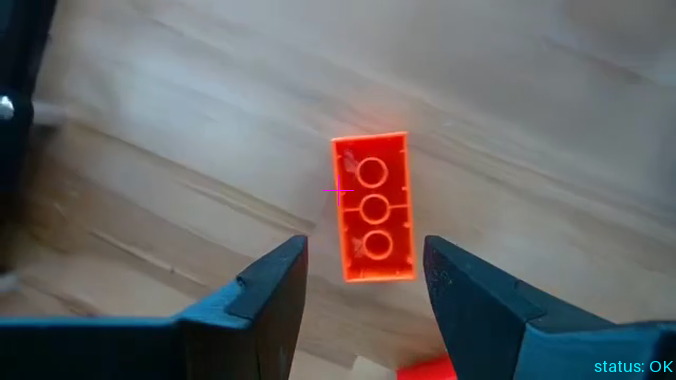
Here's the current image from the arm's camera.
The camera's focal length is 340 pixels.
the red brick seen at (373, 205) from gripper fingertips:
2 inches.
